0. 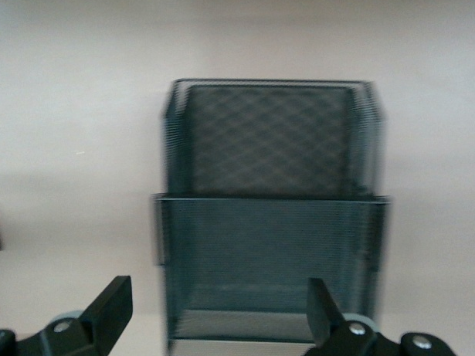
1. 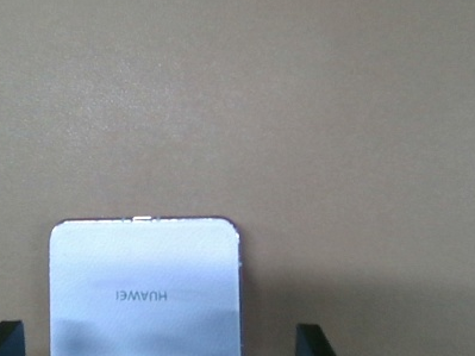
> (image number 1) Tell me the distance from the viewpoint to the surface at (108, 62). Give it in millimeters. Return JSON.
{"result_mm": 195}
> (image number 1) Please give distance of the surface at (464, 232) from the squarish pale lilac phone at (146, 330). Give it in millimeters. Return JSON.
{"result_mm": 134}
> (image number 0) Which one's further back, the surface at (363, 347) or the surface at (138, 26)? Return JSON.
{"result": "surface at (138, 26)"}
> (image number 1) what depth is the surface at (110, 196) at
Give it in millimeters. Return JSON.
{"result_mm": 192}
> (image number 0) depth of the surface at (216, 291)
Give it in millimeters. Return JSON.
{"result_mm": 476}
